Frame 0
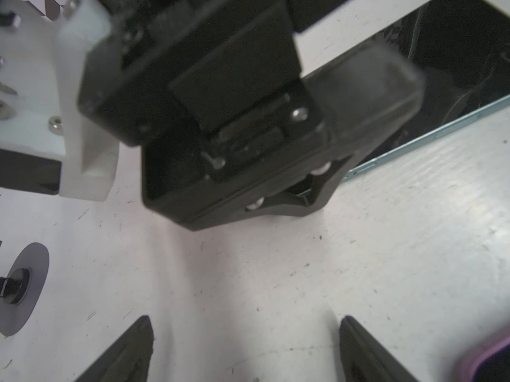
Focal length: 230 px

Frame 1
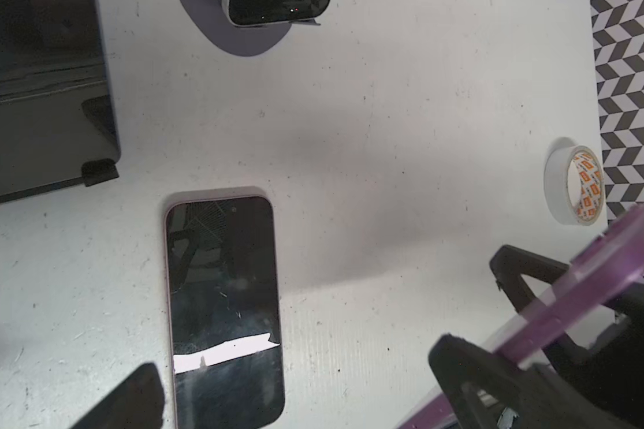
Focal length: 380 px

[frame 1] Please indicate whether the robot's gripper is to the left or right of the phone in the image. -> Right.
